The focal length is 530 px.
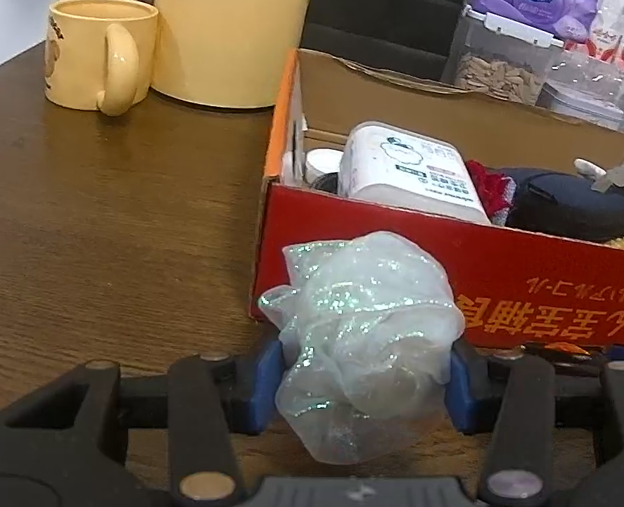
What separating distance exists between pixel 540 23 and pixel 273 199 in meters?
0.448

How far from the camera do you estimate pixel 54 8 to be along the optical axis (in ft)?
1.179

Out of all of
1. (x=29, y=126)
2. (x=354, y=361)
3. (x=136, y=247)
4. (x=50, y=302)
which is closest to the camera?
(x=354, y=361)

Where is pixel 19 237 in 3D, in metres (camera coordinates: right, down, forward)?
(-0.154, -0.005, 0.245)

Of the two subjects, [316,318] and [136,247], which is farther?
[136,247]

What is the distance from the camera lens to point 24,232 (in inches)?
9.79

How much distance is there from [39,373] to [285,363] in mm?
117

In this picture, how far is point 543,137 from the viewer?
414mm

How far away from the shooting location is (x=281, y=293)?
0.455 feet

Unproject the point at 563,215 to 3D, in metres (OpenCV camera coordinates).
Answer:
(0.143, -0.020, 0.275)

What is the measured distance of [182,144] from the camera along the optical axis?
0.367 m

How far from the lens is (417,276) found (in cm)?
13.1

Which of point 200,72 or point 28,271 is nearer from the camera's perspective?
point 28,271

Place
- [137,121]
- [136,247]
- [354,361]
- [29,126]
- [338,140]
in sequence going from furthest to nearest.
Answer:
[338,140] → [137,121] → [29,126] → [136,247] → [354,361]

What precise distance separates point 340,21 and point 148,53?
0.228 m

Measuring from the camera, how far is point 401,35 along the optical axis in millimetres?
528

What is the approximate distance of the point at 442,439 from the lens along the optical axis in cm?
19.6

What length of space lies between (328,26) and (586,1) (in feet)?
0.939

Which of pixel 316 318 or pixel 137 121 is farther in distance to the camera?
pixel 137 121

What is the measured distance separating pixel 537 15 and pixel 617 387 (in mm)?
520

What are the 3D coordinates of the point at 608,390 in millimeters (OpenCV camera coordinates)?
(53, 26, 83)

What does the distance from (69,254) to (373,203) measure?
0.507 ft

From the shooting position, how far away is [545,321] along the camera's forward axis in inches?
9.20
